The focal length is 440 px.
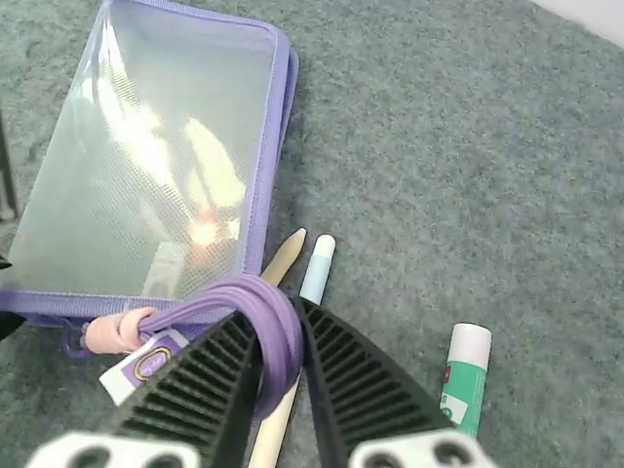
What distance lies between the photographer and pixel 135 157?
0.871ft

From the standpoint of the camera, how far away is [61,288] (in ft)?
0.751

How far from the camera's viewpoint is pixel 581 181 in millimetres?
301

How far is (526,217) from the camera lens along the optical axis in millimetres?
283

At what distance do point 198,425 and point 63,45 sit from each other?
0.991 ft

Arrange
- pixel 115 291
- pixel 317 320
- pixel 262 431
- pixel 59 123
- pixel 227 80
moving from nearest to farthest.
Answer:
pixel 317 320
pixel 262 431
pixel 115 291
pixel 59 123
pixel 227 80

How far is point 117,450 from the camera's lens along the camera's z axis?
0.232 ft

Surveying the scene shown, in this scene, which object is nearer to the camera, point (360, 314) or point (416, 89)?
point (360, 314)

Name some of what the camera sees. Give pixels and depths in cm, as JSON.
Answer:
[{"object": "white pen", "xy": [318, 268], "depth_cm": 24.4}, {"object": "green-and-white glue stick", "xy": [466, 380], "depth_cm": 22.0}]

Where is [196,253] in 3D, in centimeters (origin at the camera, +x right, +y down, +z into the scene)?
(-7.0, 1.1, 24.5)

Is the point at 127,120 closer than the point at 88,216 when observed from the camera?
No

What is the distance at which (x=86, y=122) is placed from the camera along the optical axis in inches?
10.68

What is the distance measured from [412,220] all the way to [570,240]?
0.103 metres

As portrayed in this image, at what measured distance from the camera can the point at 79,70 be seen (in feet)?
0.939

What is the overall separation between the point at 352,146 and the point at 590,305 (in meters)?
0.174

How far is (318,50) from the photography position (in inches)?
12.59

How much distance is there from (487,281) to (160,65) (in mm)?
252

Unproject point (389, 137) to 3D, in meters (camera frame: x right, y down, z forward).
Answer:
(0.046, -0.065, 0.296)
